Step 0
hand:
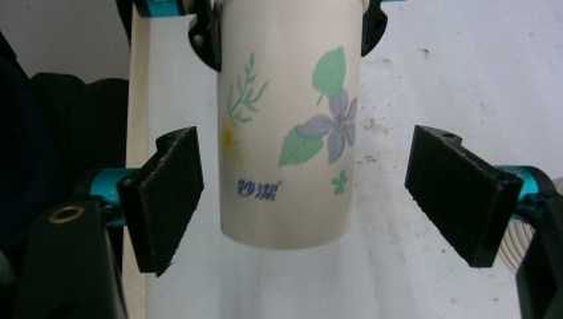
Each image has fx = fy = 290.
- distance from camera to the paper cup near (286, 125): 8.8 cm.
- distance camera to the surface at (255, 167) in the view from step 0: 9.2 cm.
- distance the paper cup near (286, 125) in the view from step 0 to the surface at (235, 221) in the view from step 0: 3.4 cm.
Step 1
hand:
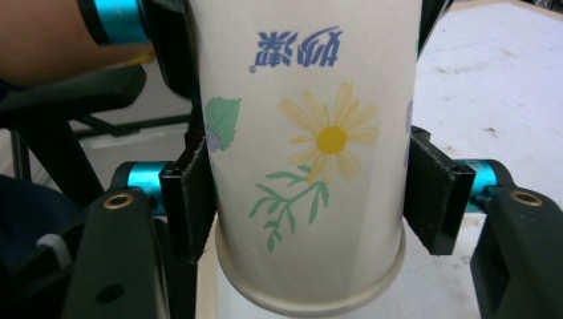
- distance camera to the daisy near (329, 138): 7.0 cm.
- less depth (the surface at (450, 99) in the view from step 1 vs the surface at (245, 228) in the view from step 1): The surface at (245, 228) in the view from step 1.
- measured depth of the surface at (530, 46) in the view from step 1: 37.4 cm.
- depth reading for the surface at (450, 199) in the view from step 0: 7.8 cm.
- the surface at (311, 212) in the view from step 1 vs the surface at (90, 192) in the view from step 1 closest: The surface at (311, 212) in the view from step 1.
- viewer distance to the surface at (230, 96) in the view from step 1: 7.0 cm.
